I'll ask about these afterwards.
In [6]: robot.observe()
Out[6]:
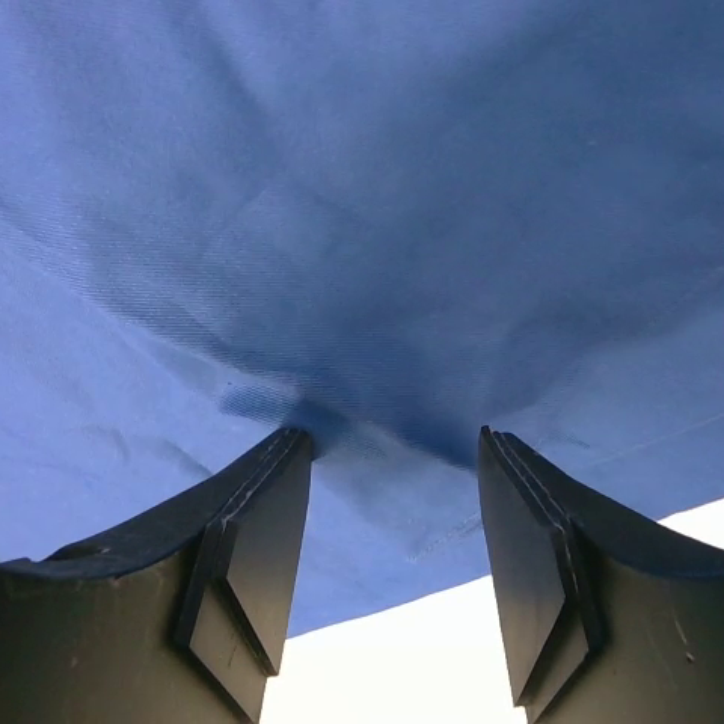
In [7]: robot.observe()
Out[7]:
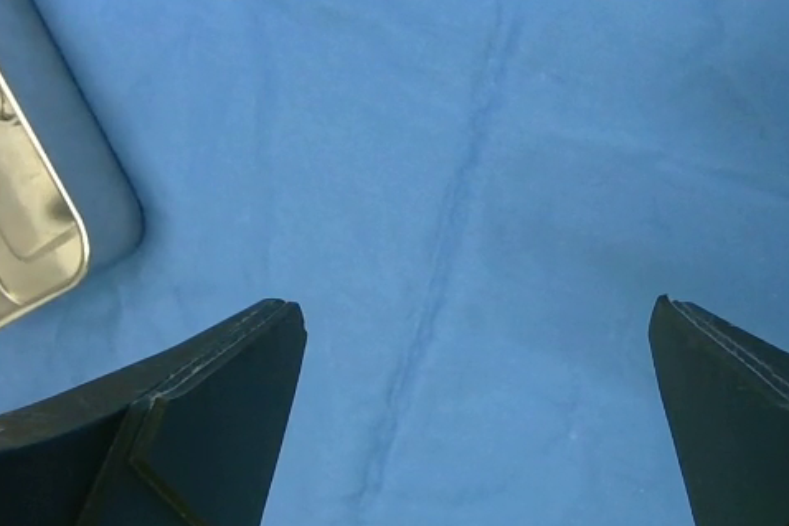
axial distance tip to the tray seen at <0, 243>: 0.170 m.
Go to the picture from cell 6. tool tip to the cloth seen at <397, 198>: 0.058 m.
